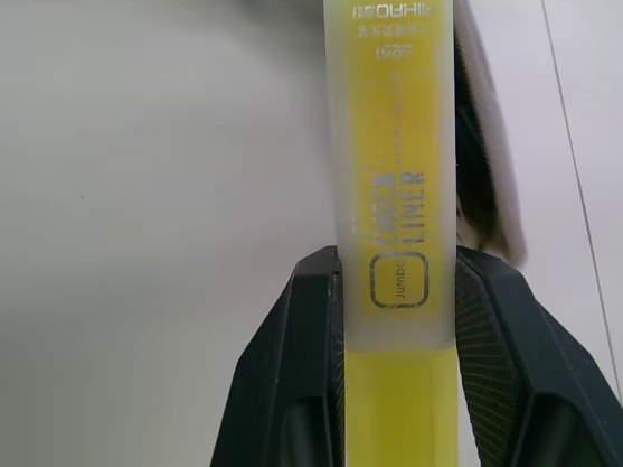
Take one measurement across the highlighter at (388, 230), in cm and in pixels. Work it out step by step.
True size: about 2.4 cm
Edges: (336, 232), (456, 228)
Apparent size = sqrt((456 - 336)^2 + (232 - 228)^2) = 120 px
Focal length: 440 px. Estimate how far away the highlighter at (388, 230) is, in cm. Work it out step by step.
Depth = focal length * true size / apparent size = 440 * 2.4 / 120 = 8.8 cm
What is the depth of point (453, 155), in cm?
8.7
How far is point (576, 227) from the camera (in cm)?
26.1
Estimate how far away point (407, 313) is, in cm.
8.7
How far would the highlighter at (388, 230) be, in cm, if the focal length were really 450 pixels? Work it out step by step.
Depth = focal length * true size / apparent size = 450 * 2.4 / 120 = 9.0 cm
